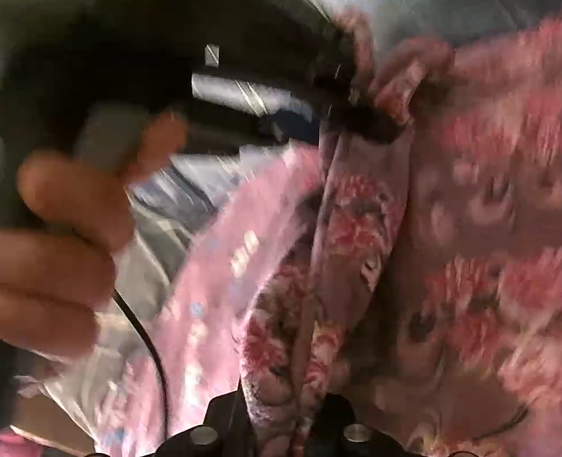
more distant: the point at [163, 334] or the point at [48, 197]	the point at [163, 334]
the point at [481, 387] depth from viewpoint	97 mm
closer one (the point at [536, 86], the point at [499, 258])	the point at [499, 258]
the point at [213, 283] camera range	354 mm
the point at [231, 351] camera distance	251 mm
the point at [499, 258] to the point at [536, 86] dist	108 mm
